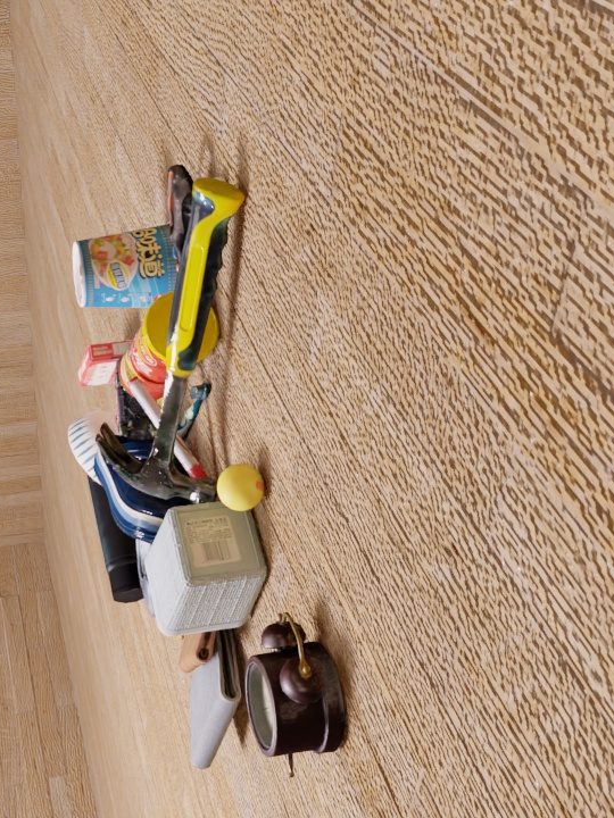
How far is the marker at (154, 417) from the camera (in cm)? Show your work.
Edge pixels: (129, 379), (201, 477)
True span across the line of sight ≈ 12.4 cm
Span in pixels = √((201 - 129)² + (477 - 379)²) = 122 px
Focal length ≈ 1040 px
Depth = focal length × true span / span in pixels = 1040 × 12.4 / 122 = 105.7 cm
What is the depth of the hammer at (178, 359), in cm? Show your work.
Edge pixels: (197, 180), (166, 500)
True span across the line of sight ≈ 28.8 cm
Span in pixels = √((197 - 166)² + (500 - 180)²) = 321 px
Depth = focal length × true span / span in pixels = 1040 × 28.8 / 321 = 93.3 cm
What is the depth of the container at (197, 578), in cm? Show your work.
Edge pixels: (205, 504), (205, 632)
True span across the line of sight ≈ 11.8 cm
Span in pixels = 632 - 504 = 128 px
Depth = focal length × true span / span in pixels = 1040 × 11.8 / 128 = 95.9 cm
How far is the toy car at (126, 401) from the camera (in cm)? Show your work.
Edge pixels: (126, 360), (133, 441)
True span across the line of sight ≈ 10.5 cm
Span in pixels = √((133 - 126)² + (441 - 360)²) = 81 px
Depth = focal length × true span / span in pixels = 1040 × 10.5 / 81 = 134.8 cm
